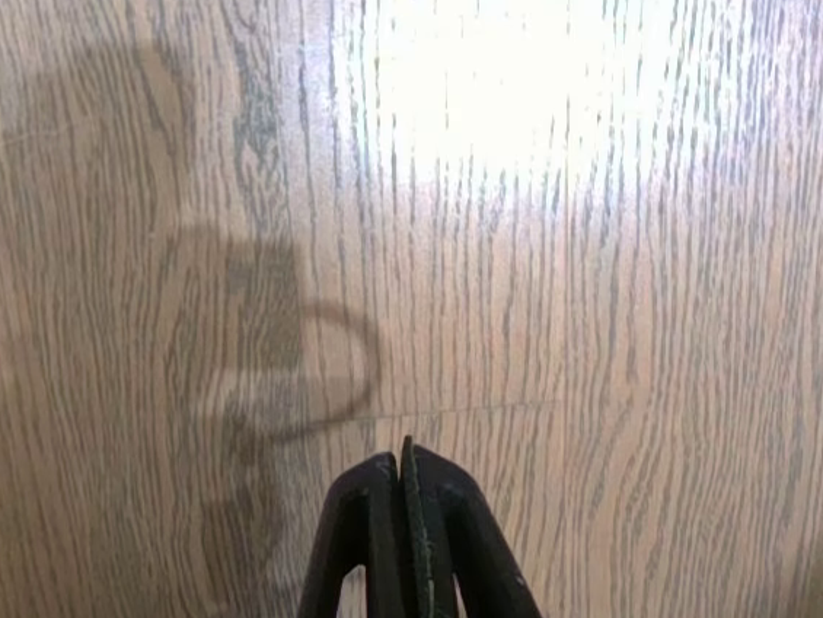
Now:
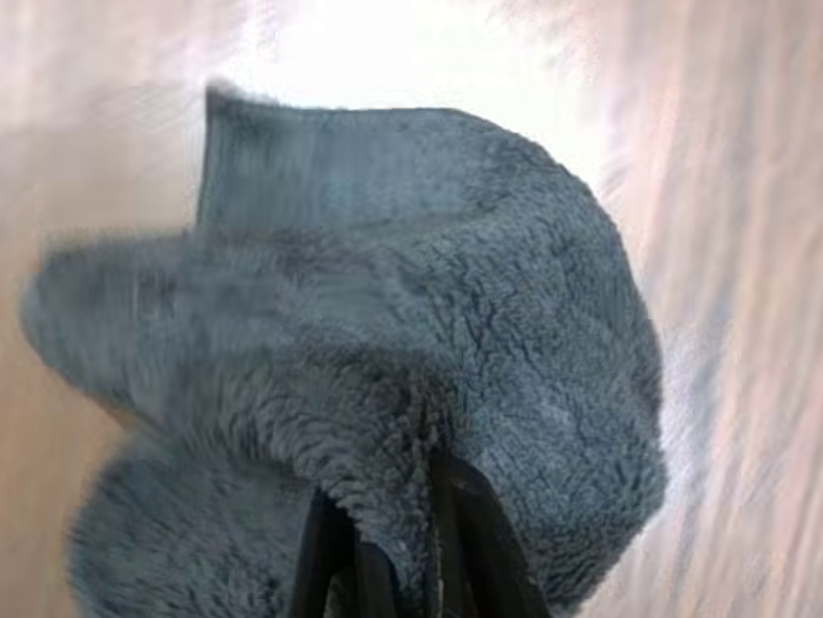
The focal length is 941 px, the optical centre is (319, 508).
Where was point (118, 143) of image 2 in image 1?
out of view
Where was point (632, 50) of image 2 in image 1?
out of view
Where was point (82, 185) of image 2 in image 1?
out of view
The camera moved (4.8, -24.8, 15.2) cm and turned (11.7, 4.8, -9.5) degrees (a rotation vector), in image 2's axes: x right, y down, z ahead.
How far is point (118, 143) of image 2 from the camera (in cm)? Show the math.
Same point in image 1: out of view, so can't triangulate
Depth ≈ 24.0 cm
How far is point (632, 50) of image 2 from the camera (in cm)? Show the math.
Same point in image 1: out of view, so can't triangulate
Depth ≈ 23.9 cm
